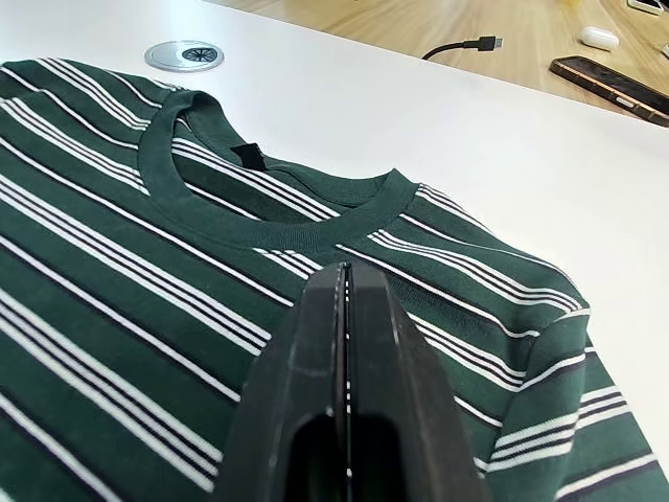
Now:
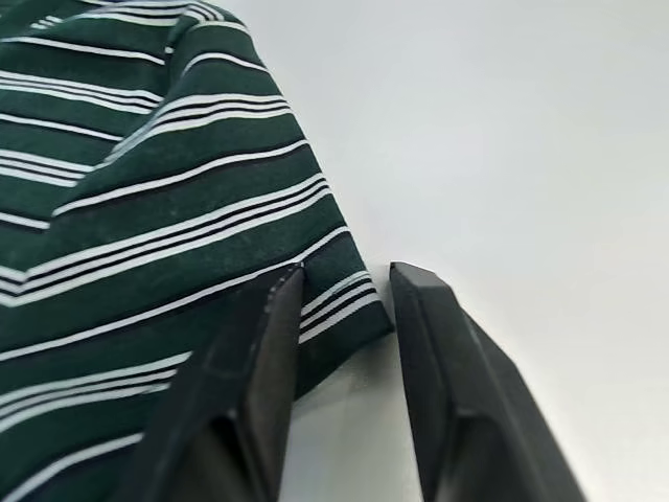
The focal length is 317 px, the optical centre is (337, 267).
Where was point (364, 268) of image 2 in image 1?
out of view
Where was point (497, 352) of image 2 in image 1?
on the gripper
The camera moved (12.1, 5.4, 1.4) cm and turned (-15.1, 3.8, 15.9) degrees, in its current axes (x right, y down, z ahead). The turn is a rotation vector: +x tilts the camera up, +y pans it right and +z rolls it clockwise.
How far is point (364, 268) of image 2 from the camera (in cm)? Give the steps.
Match in image 1: out of view, so can't triangulate
Depth ≈ 9.8 cm
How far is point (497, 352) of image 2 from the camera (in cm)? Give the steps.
Match in image 1: it moves with the camera, so can't triangulate
Depth ≈ 6.1 cm
